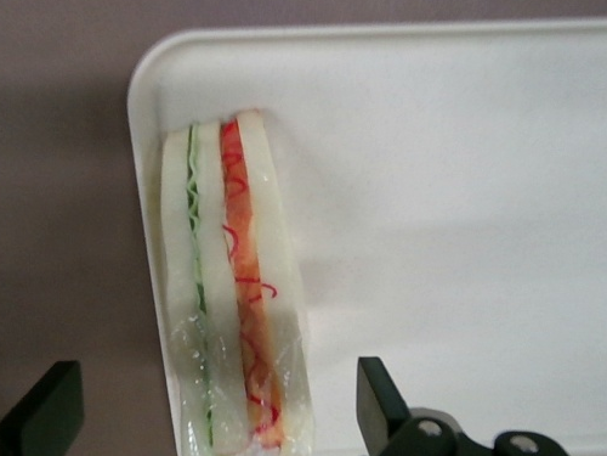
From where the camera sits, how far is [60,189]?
0.750ft

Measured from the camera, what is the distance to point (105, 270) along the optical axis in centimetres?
24.7

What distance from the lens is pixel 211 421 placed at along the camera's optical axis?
0.559 ft

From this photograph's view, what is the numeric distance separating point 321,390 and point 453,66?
0.631ft

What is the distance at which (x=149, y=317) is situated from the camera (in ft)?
0.851

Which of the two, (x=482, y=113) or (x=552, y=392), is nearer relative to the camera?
(x=482, y=113)

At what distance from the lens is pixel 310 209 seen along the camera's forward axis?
0.240m

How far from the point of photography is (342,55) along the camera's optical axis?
0.703 feet

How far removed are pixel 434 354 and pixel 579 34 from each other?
0.181 m

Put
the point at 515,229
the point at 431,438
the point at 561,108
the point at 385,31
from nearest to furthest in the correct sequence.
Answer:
the point at 431,438 < the point at 385,31 < the point at 561,108 < the point at 515,229

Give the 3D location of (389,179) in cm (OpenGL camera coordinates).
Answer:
(4.3, 2.4, -23.8)

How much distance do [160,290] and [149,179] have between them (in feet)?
0.203

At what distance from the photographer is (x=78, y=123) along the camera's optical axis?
0.714ft

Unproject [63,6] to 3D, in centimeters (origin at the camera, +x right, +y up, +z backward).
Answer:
(-10.6, 9.8, -19.9)

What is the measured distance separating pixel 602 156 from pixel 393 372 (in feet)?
0.529

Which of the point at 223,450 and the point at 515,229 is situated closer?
the point at 223,450

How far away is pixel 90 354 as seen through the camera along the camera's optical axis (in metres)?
0.265

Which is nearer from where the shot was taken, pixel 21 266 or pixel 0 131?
pixel 0 131

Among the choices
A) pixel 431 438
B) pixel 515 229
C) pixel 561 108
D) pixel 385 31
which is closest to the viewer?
pixel 431 438

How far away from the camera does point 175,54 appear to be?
0.679 ft

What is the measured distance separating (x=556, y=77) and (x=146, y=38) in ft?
0.634

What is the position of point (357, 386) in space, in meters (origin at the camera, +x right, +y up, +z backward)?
(0.017, -0.050, -0.153)

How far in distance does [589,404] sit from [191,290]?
0.267 metres
